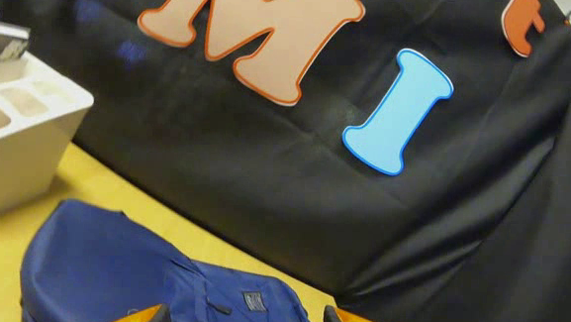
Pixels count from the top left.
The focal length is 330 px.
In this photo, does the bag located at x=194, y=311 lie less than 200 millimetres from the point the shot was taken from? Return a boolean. False
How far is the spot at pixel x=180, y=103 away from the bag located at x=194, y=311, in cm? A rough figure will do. ~43 centimetres
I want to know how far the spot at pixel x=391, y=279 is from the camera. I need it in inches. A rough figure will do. ~28 inches
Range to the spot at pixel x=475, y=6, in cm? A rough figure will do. ~58 centimetres
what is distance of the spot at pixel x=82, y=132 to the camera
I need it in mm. ~566 millimetres
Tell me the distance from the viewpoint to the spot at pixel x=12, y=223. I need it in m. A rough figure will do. ~0.27 metres
